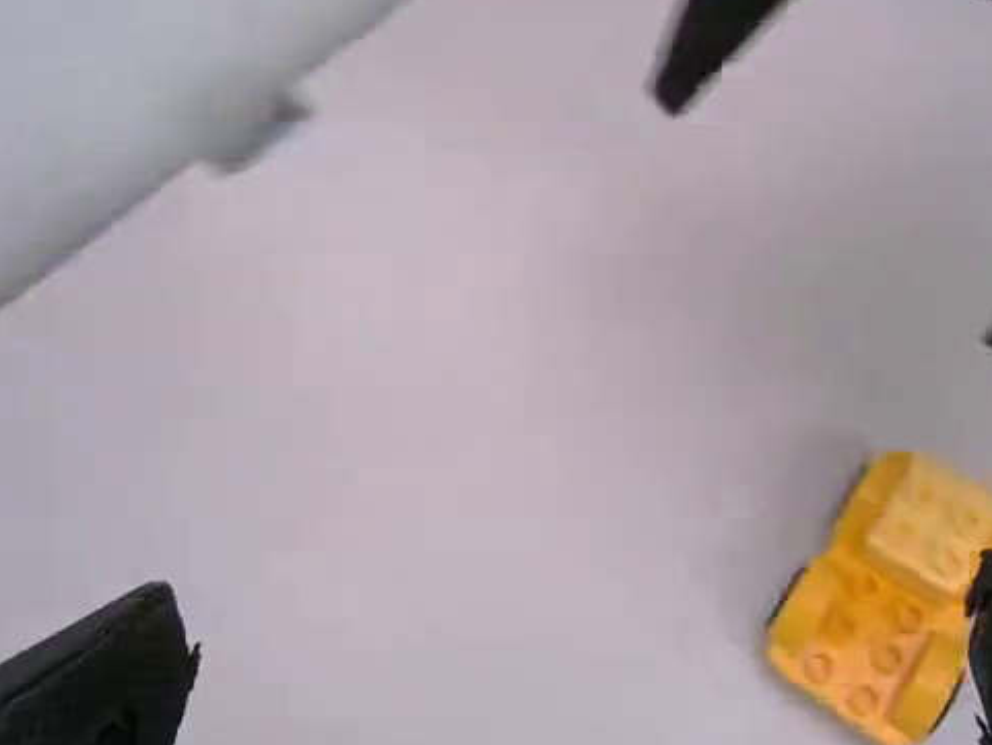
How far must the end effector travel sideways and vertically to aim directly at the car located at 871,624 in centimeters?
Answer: Right 9.8 cm, down 13.3 cm
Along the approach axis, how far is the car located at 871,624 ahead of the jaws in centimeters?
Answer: Around 12.6 cm
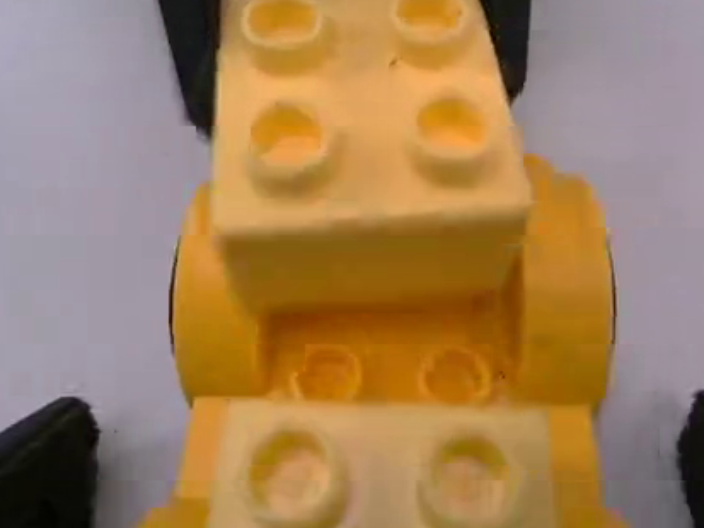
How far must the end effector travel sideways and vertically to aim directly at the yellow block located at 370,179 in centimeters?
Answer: Left 0.2 cm, up 4.5 cm
